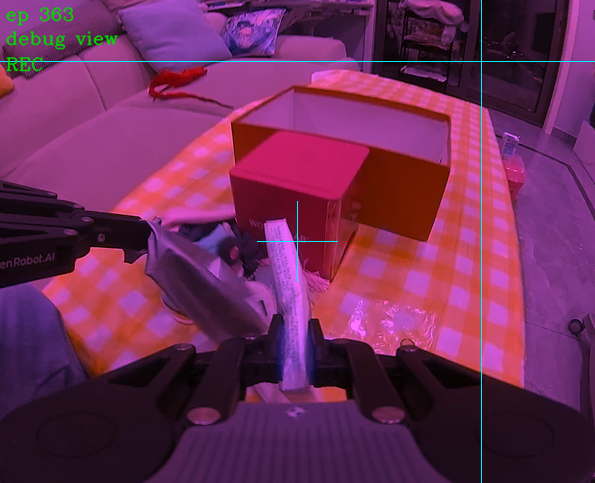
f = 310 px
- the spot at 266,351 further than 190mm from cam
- no
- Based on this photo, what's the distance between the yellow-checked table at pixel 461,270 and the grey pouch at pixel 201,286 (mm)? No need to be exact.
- approximately 326mm
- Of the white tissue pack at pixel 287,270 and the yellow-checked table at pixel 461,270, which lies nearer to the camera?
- the white tissue pack
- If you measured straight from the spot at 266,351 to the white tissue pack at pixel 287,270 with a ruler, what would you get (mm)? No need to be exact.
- approximately 56mm
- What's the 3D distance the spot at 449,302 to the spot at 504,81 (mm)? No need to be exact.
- approximately 2818mm
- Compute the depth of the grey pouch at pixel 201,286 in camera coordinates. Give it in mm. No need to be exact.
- approximately 164mm
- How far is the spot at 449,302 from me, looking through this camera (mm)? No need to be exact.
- approximately 326mm
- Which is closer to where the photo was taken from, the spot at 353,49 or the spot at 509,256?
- the spot at 509,256
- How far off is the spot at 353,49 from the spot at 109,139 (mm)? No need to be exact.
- approximately 2409mm
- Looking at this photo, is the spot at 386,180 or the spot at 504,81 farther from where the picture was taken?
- the spot at 504,81
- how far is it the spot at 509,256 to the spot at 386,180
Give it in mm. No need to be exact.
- approximately 219mm
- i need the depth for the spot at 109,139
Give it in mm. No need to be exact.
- approximately 683mm
